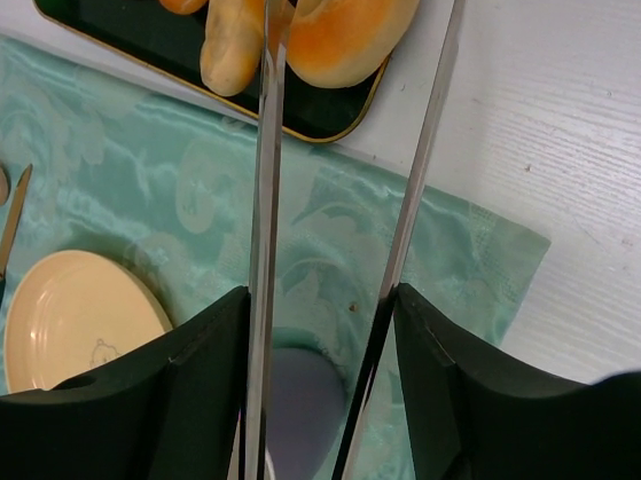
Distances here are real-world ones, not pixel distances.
- point (182, 272) / point (173, 127) distance: 10 centimeters
- the bread located at (354, 15) observed depth: 21 centimeters
- point (489, 323) distance from the bread located at (354, 15): 17 centimeters
- measured depth of point (568, 217): 23 centimeters
- which farther point (173, 127) or point (301, 418): Point (173, 127)
